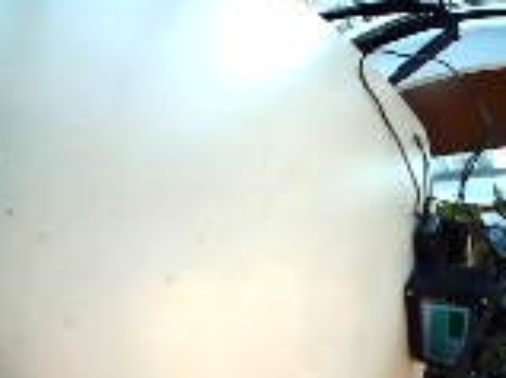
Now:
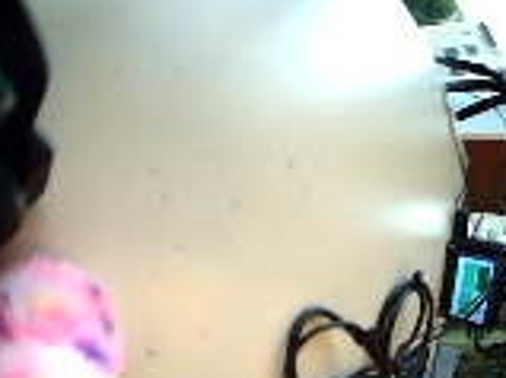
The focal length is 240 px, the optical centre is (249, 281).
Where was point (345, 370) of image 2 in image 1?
out of view
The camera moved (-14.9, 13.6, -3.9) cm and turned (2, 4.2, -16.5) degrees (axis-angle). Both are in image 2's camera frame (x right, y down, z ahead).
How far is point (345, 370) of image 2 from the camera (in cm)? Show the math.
Same point in image 1: out of view, so can't triangulate
Depth by eye ≈ 17.1 cm
